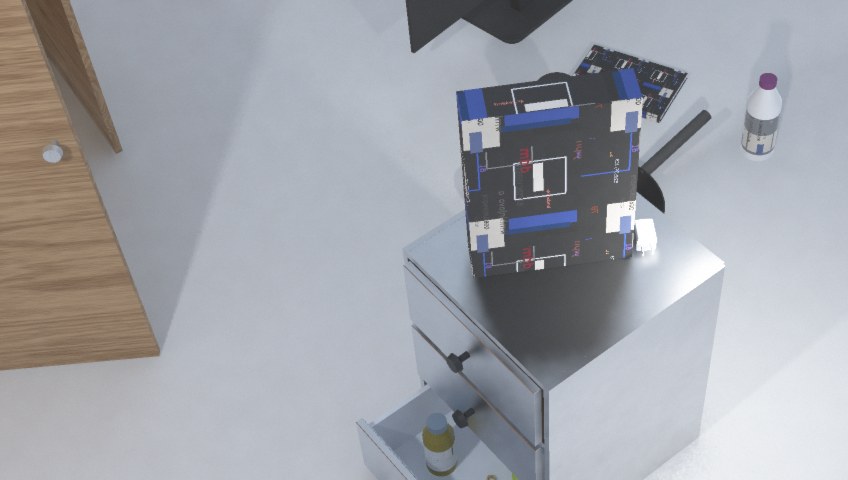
The depth at the charger at pixel 644,235 is 5.8 feet.
The depth at the bottle at pixel 761,120 is 7.7 feet.
The depth at the box at pixel 550,171 is 5.3 feet.
The depth at point 684,219 is 7.7 feet.
The depth at point 570,116 is 5.1 feet.
The depth at point 406,431 is 6.8 feet.
